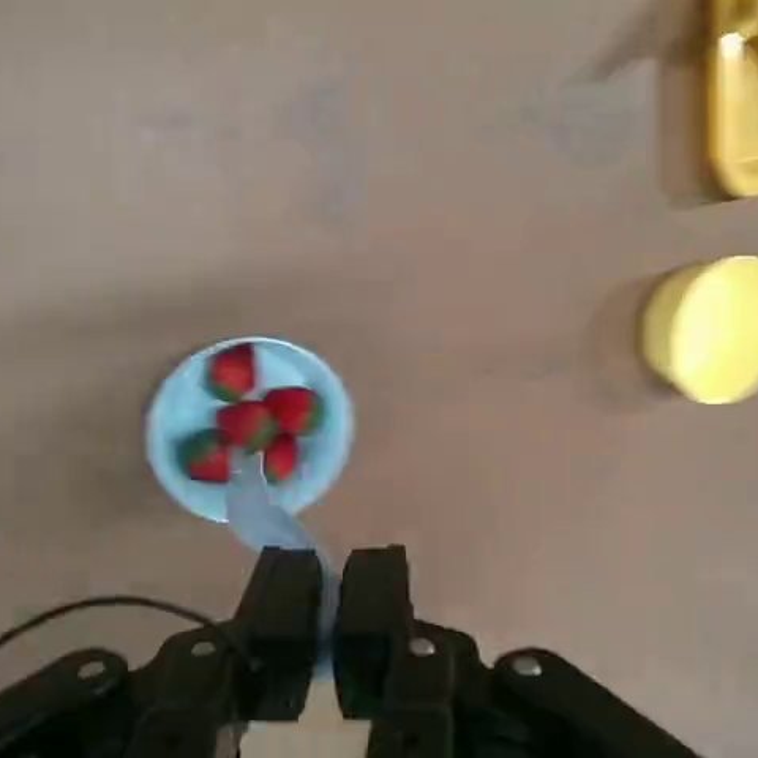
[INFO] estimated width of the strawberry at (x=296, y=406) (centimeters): 3.3
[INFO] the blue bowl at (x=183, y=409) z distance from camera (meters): 0.381
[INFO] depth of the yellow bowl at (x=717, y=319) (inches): 20.2
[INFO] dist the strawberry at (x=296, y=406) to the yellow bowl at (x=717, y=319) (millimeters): 369
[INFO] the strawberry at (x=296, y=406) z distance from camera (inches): 15.2
